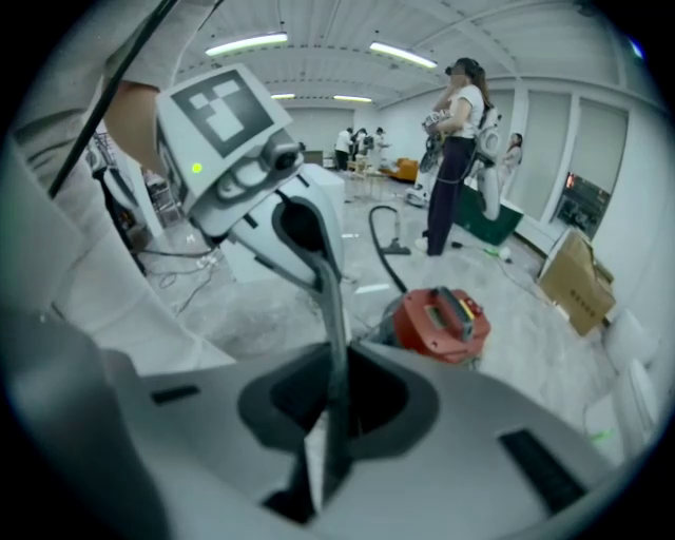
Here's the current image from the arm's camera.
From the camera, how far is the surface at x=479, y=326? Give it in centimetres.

It's 31.1 cm away.

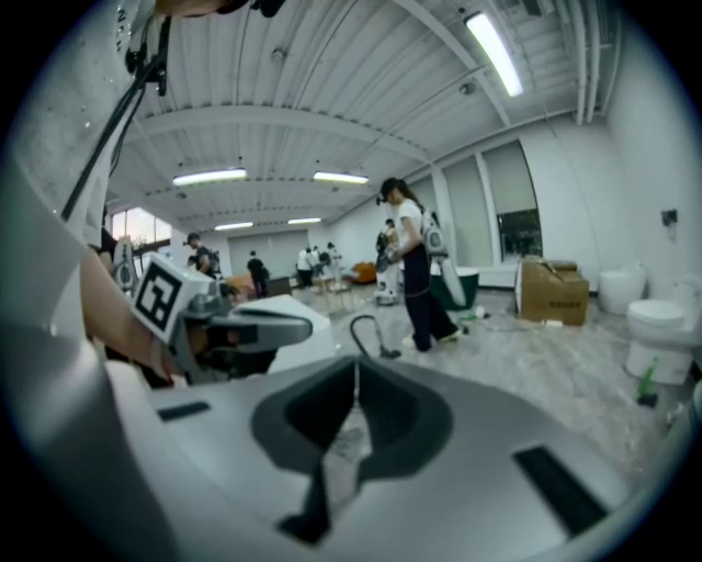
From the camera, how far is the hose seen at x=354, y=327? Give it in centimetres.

It's 214.3 cm away.

